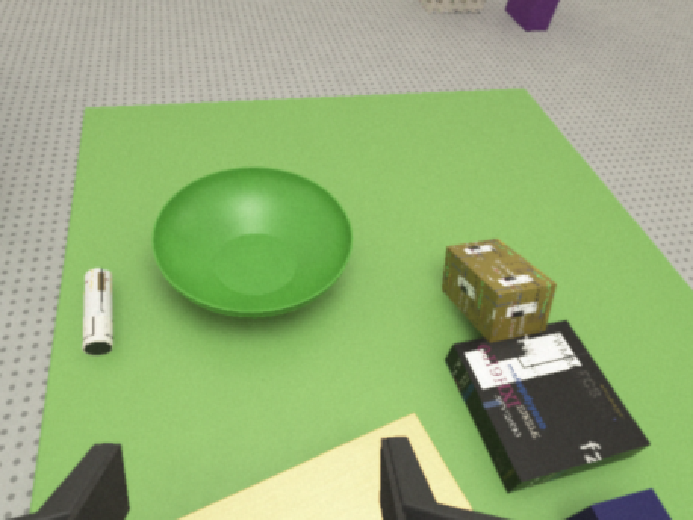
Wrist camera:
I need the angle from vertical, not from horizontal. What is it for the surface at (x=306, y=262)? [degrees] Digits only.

63

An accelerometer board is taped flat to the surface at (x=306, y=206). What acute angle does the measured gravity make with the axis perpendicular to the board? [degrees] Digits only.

44

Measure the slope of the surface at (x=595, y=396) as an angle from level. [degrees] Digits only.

0

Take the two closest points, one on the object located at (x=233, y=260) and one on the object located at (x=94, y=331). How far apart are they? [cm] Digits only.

4

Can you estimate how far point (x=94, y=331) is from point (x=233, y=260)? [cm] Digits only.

13

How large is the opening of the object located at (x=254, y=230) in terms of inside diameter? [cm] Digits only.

16

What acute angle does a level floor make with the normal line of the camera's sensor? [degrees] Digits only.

49

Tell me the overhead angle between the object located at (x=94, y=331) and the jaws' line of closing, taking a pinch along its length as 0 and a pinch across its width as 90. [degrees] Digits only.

76

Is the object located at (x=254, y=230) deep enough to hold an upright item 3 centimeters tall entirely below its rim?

Yes

